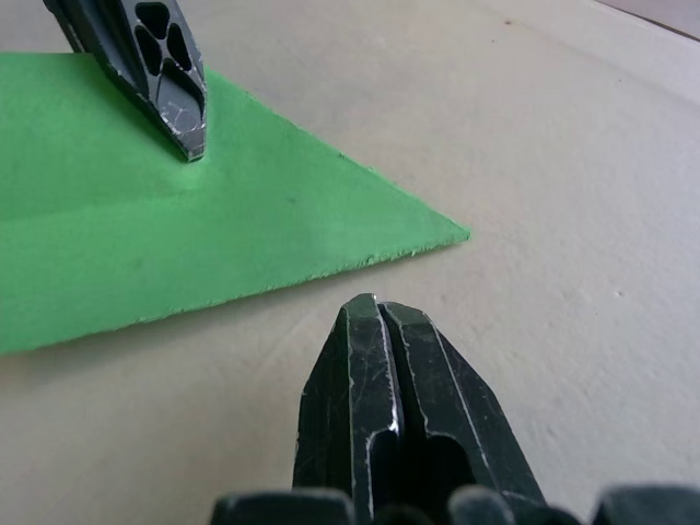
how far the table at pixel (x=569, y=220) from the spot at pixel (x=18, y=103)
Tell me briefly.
Close to 7.2 inches.
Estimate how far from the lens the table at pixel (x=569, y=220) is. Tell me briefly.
Approximately 5.6 inches.
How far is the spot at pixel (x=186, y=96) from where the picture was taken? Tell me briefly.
5.6 inches.
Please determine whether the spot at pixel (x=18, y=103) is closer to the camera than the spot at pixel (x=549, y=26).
yes
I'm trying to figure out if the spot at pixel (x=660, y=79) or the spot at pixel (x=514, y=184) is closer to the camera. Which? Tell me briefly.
The spot at pixel (x=514, y=184).
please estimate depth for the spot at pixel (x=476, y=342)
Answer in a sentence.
I'd estimate 4.6 inches.
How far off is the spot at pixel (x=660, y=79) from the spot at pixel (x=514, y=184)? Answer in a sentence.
I get 3.9 inches.
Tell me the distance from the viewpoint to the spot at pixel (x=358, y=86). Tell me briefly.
7.2 inches.
